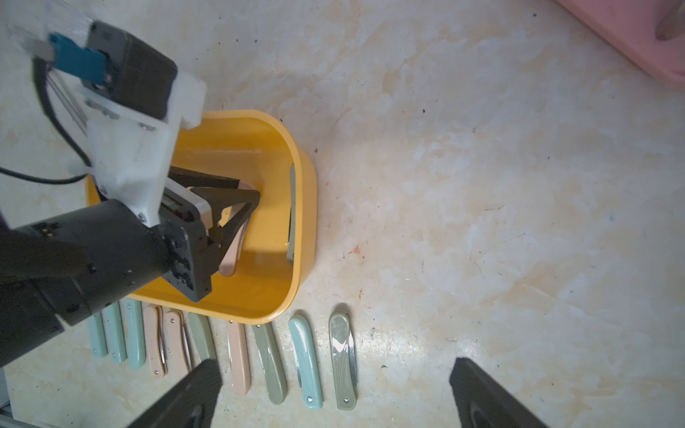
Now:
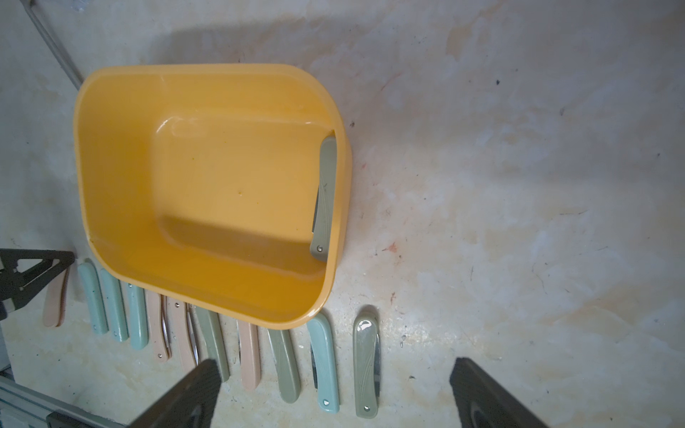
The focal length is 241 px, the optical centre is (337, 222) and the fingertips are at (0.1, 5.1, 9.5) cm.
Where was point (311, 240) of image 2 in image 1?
[287, 249]
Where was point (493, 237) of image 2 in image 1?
[435, 234]
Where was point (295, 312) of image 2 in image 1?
[272, 308]
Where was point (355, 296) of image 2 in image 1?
[329, 296]
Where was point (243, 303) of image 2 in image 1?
[228, 305]
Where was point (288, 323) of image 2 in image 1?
[267, 317]
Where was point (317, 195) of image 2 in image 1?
[290, 212]
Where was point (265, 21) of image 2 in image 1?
[242, 75]
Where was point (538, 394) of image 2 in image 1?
[490, 369]
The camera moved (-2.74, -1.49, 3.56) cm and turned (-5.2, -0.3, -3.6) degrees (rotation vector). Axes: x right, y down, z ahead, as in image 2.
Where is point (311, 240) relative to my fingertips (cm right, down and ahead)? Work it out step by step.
Match in image 1: (287, 249)
Lens distortion: small
Without the rotation = (287, 249) rotated by (5.2, 0.3, 3.6) degrees = (288, 224)
Parallax in x = 288 − 311 = -23 px
Pixels from centre = 288 − 337 = -49 px
Depth = (focal length × move right − pixels from centre × move ahead) / parallax = (241 × (-2.74) − (-49) × 3.56) / (-23) = (-660.34 − (-174.44)) / (-23) = -485.9 / (-23) = 21.1 cm
Right of the camera ≈ -2.3 cm
Down from the camera ≈ 1.4 cm
Offset = (right, down, depth) − fingertips = (-2.3, 1.4, 21.1) − (0.1, 5.1, 9.5) = (-2.4, -3.7, 11.6) cm
Between the fingers? no
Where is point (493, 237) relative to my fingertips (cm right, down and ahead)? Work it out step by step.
Match in image 1: (435, 234)
Lens distortion: small
Without the rotation = (435, 234) rotated by (5.2, 0.3, 3.6) degrees = (436, 218)
Parallax in x = 436 − 493 = -57 px
Pixels from centre = 436 − 337 = 99 px
Depth = (focal length × move right − pixels from centre × move ahead) / parallax = (241 × (-2.74) − 99 × 3.56) / (-57) = (-660.34 − 352.44) / (-57) = -1012.78 / (-57) = 17.8 cm
Right of the camera = (x − centre x) × depth / focal length = (493 − 337) × 17.8 / 241 = 11.5 cm
Down from the camera = (y − centre y) × depth / focal length = (237 − 222) × 17.8 / 241 = 1.1 cm
Offset = (right, down, depth) − fingertips = (11.5, 1.1, 17.8) − (0.1, 5.1, 9.5) = (11.4, -4.0, 8.3) cm
Between the fingers? no
